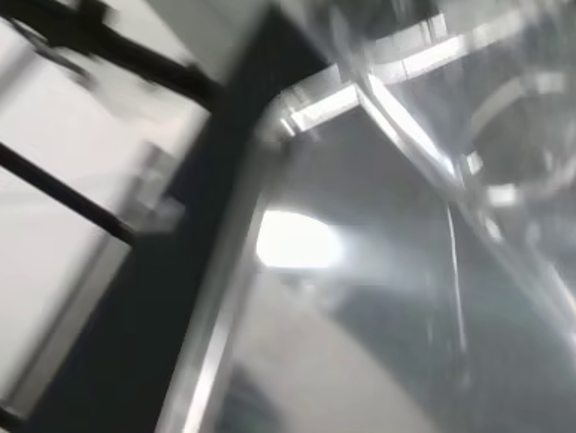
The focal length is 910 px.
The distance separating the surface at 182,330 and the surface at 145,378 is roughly 2.9 cm.
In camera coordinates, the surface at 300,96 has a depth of 51.5 cm.
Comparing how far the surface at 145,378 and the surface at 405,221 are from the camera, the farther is the surface at 145,378.
